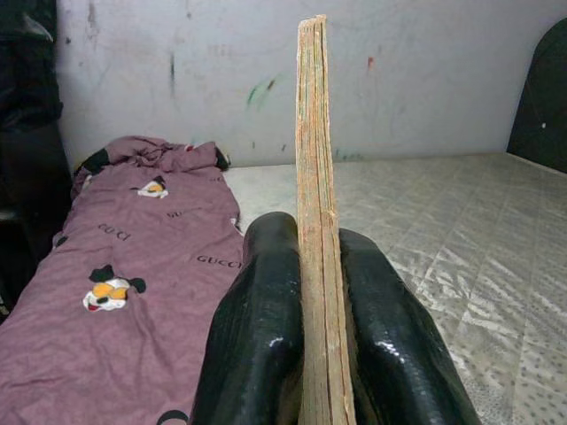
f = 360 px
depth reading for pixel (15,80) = 0.86m
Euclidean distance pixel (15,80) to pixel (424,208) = 1.13m
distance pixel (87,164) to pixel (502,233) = 1.30m
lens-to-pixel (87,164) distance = 1.21m
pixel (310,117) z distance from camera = 0.11m
